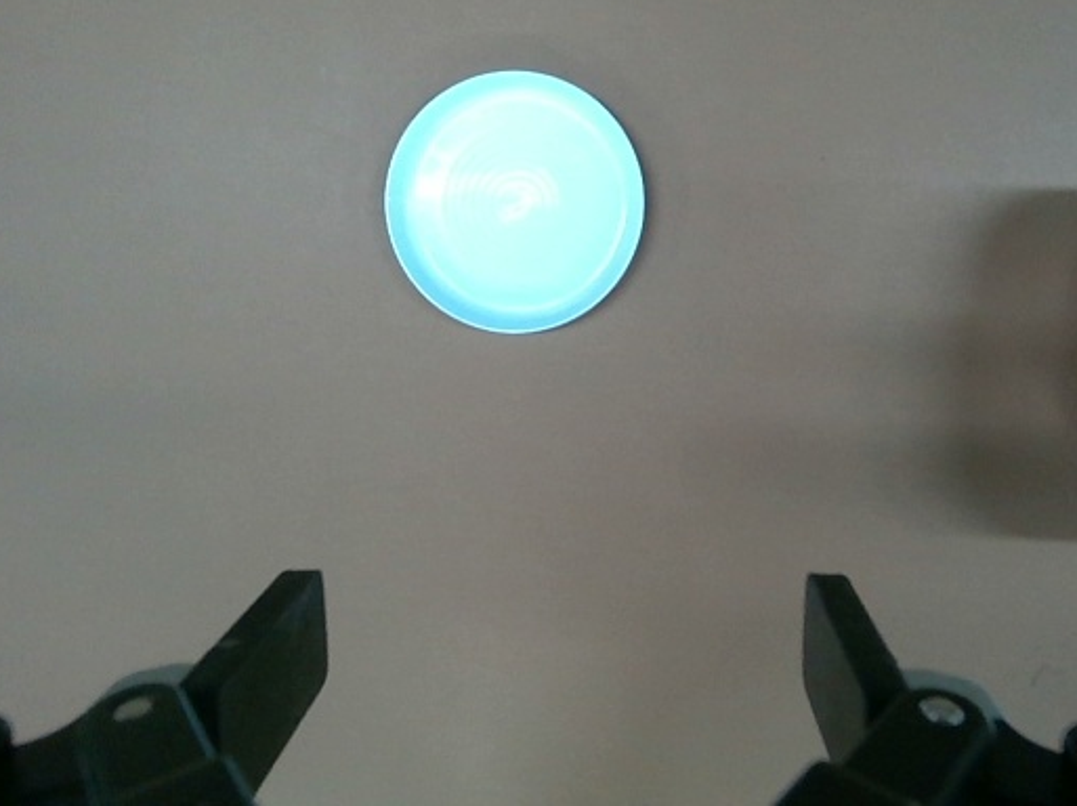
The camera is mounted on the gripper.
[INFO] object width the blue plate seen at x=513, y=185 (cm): 18.5
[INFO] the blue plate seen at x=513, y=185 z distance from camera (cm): 58.7
